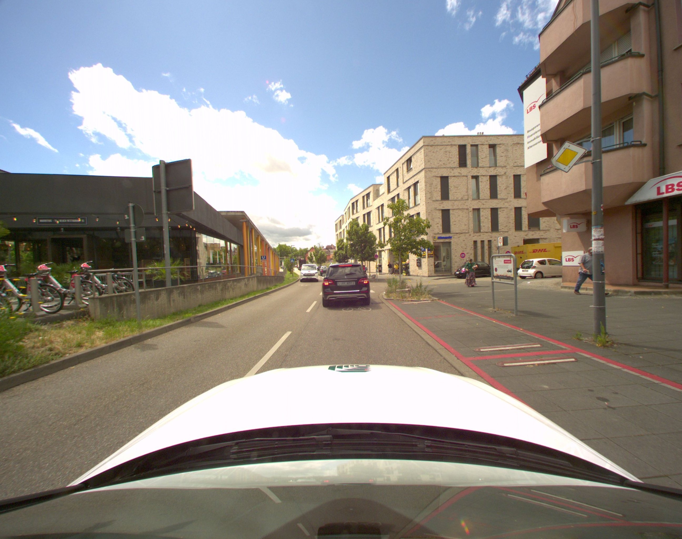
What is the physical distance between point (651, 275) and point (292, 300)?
13.6 metres

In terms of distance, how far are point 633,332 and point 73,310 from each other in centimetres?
1158

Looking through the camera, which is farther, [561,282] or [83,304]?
[561,282]

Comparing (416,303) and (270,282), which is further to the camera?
(270,282)

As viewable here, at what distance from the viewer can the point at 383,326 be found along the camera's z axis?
6.60 m

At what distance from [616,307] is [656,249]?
4.20 m

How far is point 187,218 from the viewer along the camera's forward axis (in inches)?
452

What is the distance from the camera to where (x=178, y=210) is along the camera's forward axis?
9.13m

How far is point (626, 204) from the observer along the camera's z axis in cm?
874

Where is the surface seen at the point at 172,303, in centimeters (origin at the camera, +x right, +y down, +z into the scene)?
(-572, 115, 841)

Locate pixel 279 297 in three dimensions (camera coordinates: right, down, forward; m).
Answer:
(-3.49, 1.53, 13.53)

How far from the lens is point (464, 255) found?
26.7 metres

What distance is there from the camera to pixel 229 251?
25.3 m

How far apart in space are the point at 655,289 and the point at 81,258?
23888 mm

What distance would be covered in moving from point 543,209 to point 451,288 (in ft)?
18.8

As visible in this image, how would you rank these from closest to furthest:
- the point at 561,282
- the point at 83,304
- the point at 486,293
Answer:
1. the point at 83,304
2. the point at 486,293
3. the point at 561,282

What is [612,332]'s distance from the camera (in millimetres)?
4751

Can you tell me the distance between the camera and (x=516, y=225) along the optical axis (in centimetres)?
2698

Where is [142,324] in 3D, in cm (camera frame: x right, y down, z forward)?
(-496, 135, 623)

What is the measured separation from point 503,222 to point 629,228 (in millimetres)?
19427

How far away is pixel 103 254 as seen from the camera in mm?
13886

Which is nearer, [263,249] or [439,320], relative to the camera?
[439,320]

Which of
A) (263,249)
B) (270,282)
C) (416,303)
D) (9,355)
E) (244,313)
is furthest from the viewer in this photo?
(263,249)
